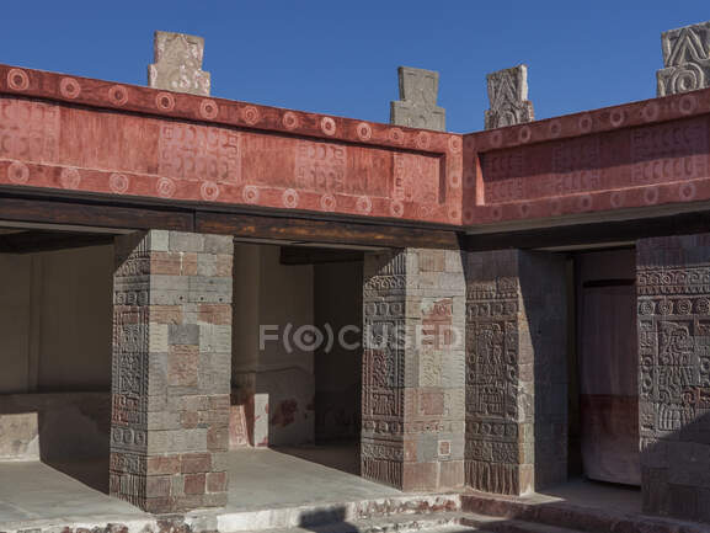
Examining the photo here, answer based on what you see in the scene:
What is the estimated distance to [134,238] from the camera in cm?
669

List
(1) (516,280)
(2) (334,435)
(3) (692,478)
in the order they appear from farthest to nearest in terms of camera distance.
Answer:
(2) (334,435) > (1) (516,280) > (3) (692,478)

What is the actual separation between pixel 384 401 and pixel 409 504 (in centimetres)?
81

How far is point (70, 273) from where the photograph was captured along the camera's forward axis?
926 centimetres

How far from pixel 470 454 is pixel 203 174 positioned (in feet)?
10.1

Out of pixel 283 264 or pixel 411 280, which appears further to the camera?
pixel 283 264

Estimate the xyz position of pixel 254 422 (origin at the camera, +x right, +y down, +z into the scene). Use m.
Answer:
(-1.00, 1.55, 9.91)

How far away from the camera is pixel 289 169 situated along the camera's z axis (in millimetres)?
7249

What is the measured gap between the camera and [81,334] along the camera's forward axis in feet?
30.5

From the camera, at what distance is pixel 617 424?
7801mm

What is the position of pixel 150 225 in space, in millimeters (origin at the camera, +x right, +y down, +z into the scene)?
(-1353, -269, 6605)

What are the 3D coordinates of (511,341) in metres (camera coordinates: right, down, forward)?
(1.20, 0.58, 7.65)

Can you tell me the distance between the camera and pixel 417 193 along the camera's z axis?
7872 mm

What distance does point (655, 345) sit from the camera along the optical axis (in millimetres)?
6770

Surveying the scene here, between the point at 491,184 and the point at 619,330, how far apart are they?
1.53 metres

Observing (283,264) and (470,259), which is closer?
(470,259)

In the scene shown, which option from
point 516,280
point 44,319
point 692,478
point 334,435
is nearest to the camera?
point 692,478

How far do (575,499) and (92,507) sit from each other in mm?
3453

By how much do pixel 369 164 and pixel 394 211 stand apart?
41 cm

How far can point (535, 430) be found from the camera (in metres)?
7.68

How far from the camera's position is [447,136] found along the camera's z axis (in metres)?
8.00

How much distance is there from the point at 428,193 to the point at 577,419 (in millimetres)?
2682

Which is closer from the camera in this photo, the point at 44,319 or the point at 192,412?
the point at 192,412
